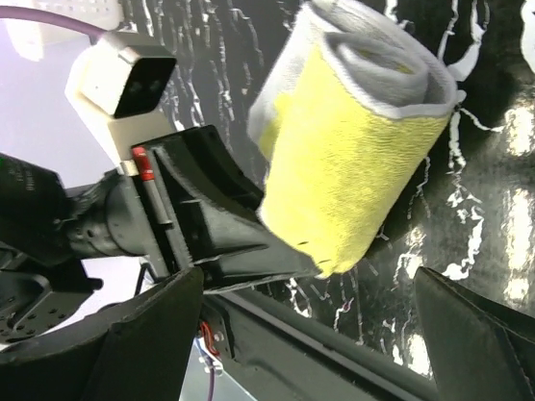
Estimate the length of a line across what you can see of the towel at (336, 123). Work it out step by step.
Actual span ≈ 12.3 cm
Edges: (270, 229), (398, 26)
Span in pixels = √((398 - 270)² + (229 - 26)²) = 240 px
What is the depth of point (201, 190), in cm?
22.5
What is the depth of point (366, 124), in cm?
15.2
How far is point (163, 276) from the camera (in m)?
0.240
